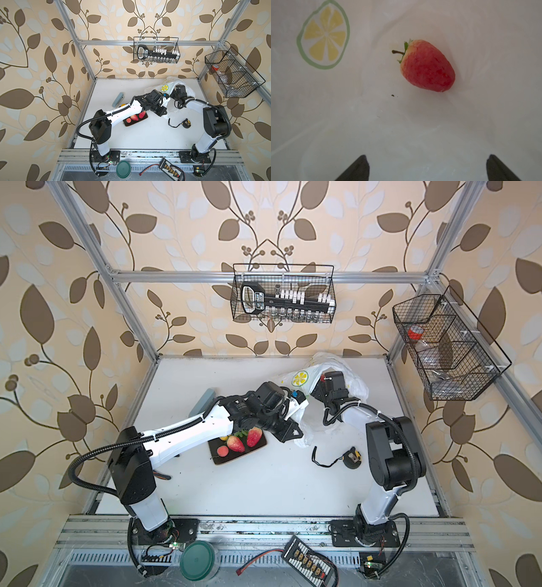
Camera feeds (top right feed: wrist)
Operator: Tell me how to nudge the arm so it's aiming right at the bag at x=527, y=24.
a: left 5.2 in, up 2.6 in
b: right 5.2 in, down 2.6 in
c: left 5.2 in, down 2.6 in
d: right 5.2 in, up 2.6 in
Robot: d
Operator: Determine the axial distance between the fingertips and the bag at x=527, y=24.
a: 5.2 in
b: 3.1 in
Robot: a
